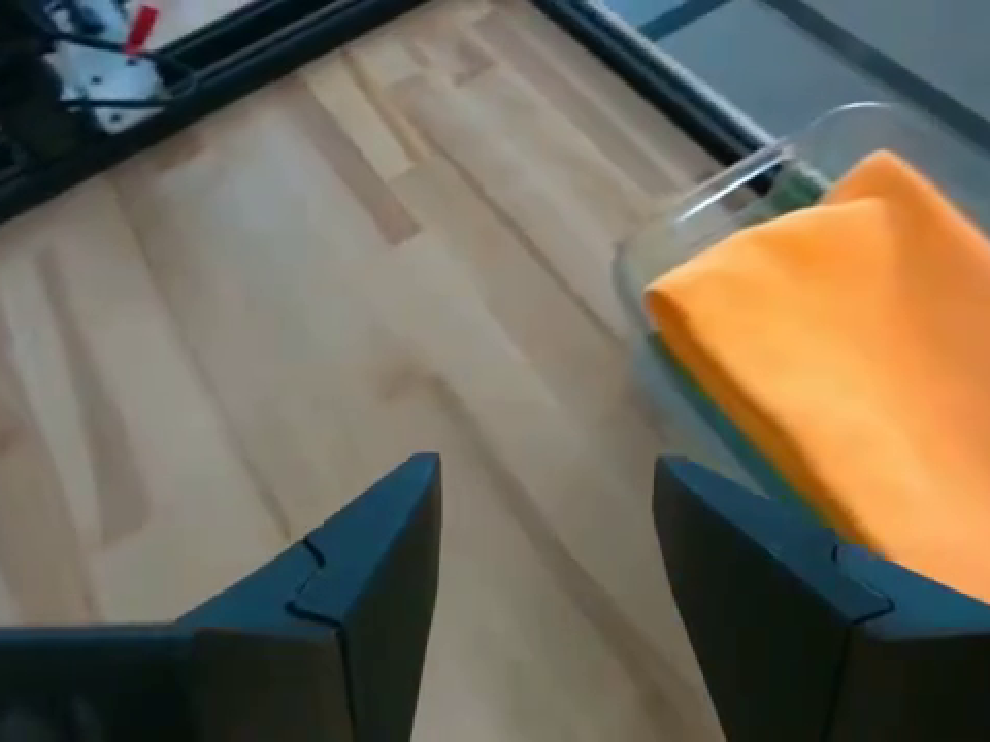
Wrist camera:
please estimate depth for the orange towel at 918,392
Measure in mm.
around 283 millimetres
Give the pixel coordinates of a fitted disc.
can't see any fitted disc
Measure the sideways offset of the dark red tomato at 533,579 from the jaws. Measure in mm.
not visible
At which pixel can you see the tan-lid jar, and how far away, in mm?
tan-lid jar not visible
